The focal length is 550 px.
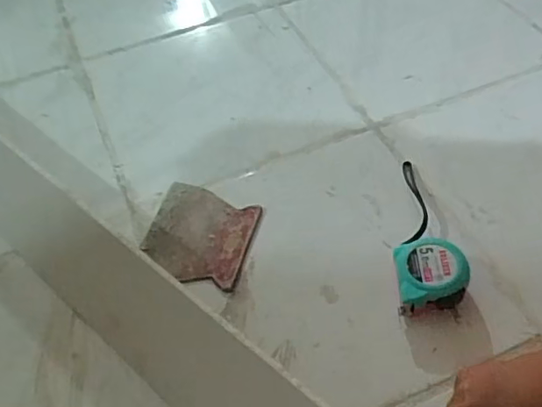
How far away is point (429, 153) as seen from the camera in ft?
2.098

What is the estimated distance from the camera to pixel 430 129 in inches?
26.38

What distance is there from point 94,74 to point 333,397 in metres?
0.542

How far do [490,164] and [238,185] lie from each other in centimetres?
28.3

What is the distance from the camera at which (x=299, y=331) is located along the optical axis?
50.6 centimetres

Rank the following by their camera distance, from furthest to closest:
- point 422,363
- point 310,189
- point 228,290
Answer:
point 310,189
point 228,290
point 422,363

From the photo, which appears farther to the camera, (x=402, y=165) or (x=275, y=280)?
(x=402, y=165)

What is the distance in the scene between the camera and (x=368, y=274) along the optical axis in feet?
1.783

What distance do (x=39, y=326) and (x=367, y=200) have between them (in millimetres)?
354

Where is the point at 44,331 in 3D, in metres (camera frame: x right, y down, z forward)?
(-0.215, 0.121, 0.527)

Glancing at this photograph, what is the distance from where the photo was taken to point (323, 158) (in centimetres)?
64.5

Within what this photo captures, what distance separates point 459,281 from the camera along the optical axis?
49.4 centimetres

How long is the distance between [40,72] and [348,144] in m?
0.450

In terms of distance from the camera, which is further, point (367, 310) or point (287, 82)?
point (287, 82)

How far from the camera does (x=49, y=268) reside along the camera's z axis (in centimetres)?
54.5

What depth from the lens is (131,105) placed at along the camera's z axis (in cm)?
70.6

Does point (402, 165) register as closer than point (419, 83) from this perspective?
Yes

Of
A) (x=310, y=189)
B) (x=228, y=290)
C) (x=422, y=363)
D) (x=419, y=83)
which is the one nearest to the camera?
(x=422, y=363)

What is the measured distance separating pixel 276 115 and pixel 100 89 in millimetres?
242

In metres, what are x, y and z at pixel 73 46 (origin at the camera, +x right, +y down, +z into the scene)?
(-0.292, -0.232, 0.819)

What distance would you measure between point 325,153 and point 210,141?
13.8cm

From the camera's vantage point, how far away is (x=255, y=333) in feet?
1.667

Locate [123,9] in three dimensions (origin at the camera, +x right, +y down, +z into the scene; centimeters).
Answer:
(-22.9, -30.1, 86.1)
